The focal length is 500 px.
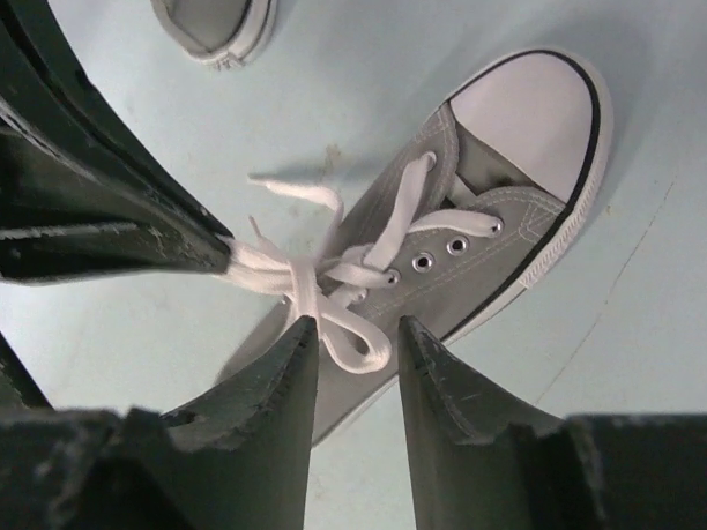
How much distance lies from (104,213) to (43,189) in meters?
0.020

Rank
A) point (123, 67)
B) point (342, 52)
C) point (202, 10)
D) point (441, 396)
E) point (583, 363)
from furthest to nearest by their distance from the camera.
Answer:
1. point (123, 67)
2. point (342, 52)
3. point (202, 10)
4. point (583, 363)
5. point (441, 396)

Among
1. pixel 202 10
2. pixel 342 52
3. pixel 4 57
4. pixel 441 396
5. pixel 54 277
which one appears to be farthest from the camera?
pixel 342 52

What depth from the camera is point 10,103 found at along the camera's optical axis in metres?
0.134

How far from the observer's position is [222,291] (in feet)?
1.035

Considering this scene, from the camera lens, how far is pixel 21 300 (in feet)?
1.264

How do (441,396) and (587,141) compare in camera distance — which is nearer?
(441,396)

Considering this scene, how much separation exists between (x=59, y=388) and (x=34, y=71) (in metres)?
0.289

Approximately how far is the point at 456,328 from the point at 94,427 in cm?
21.1

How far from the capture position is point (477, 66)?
0.875 feet

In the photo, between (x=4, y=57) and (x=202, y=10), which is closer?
(x=4, y=57)

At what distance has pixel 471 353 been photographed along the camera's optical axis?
0.255 metres

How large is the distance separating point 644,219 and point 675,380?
0.074 meters

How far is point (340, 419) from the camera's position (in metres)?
0.260

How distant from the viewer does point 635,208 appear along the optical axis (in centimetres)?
23.2

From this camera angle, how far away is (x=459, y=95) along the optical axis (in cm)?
23.2

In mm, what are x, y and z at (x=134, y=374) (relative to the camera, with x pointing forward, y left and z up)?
(336, 148, -74)

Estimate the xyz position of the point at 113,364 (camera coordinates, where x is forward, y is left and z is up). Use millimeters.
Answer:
(344, 166, -69)

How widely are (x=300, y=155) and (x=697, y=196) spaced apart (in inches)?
8.17

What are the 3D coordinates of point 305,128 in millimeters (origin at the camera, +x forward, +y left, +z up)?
(303, 29, 83)

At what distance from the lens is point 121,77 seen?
1.196ft

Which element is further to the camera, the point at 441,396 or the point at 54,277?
the point at 54,277

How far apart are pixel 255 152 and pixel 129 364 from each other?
0.167 m
